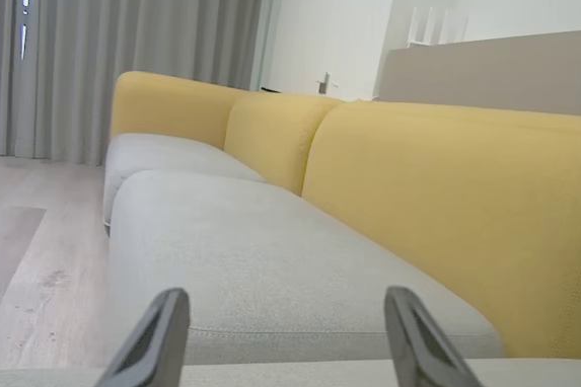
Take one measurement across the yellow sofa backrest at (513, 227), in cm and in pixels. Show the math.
Real size ≈ 41.1 cm
Edge pixels: (504, 338), (524, 112)
Size in pixels = √((524 - 504)² + (338 - 112)²) = 227 px
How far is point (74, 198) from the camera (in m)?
2.393
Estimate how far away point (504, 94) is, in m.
1.297
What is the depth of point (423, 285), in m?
0.855
